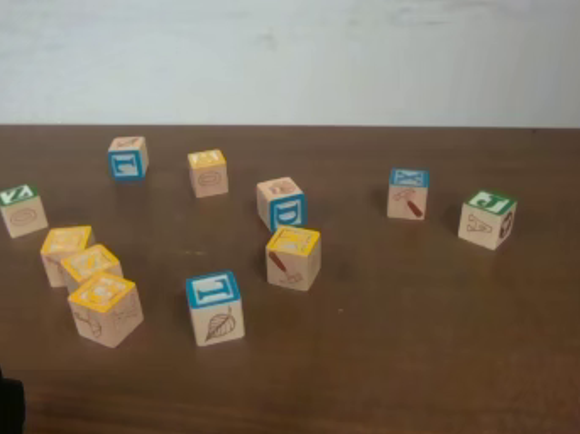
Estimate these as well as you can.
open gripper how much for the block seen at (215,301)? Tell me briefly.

3.1 centimeters wide.

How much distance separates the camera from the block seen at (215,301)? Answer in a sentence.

It's 32.6 centimeters away.

